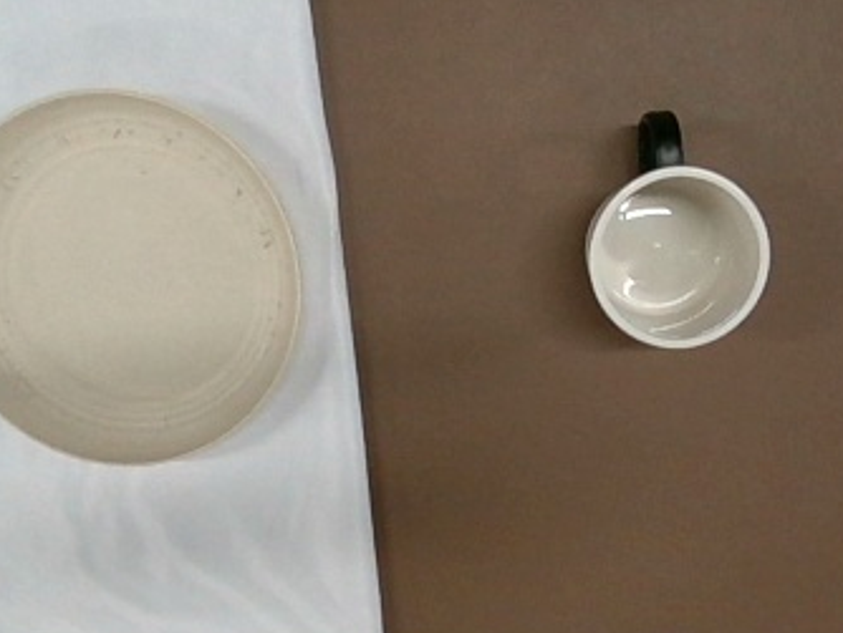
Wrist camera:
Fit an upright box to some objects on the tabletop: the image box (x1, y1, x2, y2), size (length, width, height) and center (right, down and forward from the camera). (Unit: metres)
- white mug: [586, 111, 770, 348]; [0.123, 0.096, 0.073]; [0.149, -0.042, 0.558] m

